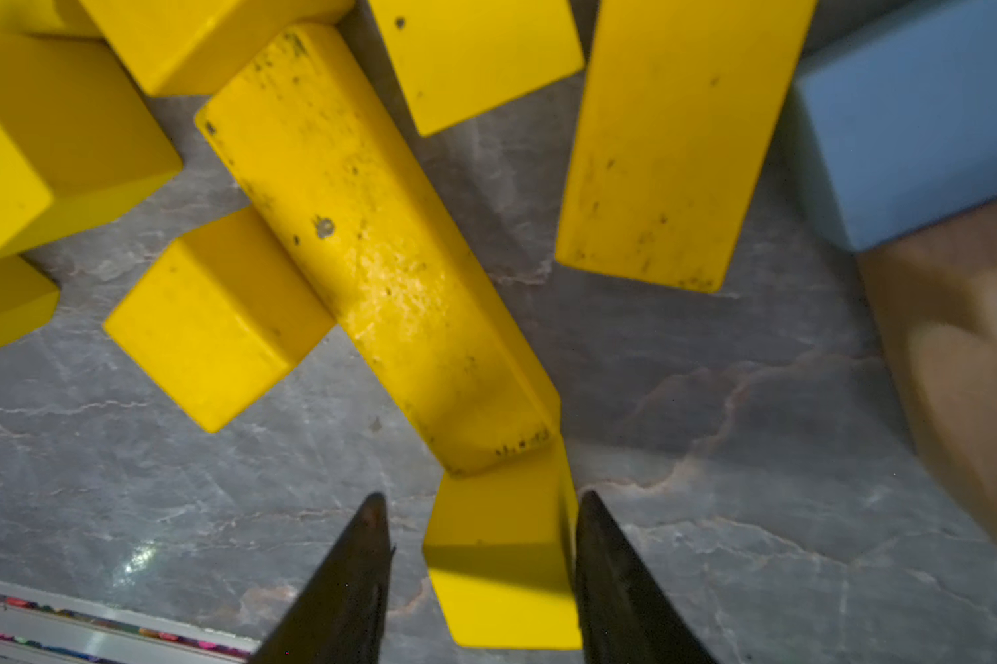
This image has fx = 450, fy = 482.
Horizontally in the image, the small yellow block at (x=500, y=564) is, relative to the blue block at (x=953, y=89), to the left.
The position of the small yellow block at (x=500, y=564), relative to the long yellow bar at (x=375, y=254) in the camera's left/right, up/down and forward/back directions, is 2.4 cm to the right, 5.6 cm down and 0.1 cm back.
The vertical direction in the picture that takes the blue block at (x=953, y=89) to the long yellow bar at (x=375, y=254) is down.
